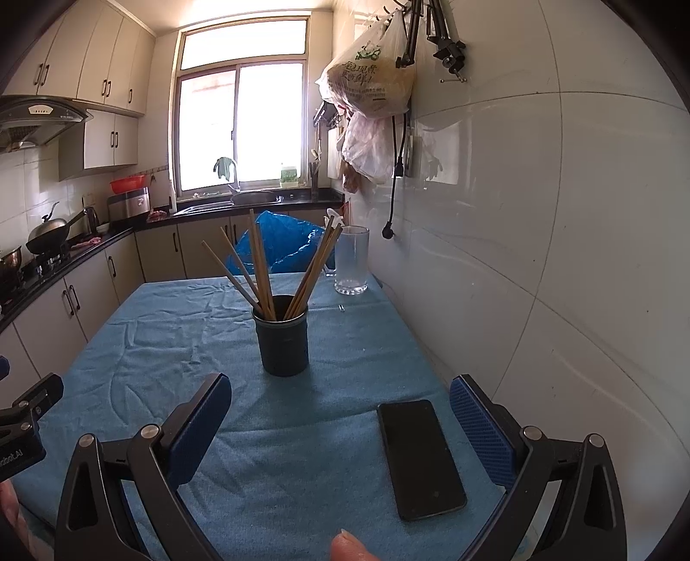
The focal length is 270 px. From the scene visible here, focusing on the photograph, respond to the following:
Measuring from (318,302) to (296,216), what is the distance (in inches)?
43.91

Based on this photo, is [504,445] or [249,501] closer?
[504,445]

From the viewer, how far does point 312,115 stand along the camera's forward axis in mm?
1725

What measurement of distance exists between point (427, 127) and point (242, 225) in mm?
1286

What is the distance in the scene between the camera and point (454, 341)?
0.533 metres

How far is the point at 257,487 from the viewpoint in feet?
0.720

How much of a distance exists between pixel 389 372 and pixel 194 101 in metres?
2.479

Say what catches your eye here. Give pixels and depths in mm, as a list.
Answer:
- whole phone (421, 458): 253 mm

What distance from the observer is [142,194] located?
1308 millimetres

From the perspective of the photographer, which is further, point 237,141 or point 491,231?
point 237,141

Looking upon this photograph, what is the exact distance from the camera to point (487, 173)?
368mm

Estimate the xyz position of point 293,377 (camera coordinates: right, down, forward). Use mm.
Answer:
(-71, 118, 383)

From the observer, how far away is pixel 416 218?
2.168ft

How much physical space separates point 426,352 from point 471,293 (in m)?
0.255

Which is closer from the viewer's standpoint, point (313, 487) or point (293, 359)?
point (313, 487)

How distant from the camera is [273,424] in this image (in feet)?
0.994

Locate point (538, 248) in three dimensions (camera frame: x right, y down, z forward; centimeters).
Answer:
(27.8, -7.1, 29.0)

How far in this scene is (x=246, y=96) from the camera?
62.90 inches
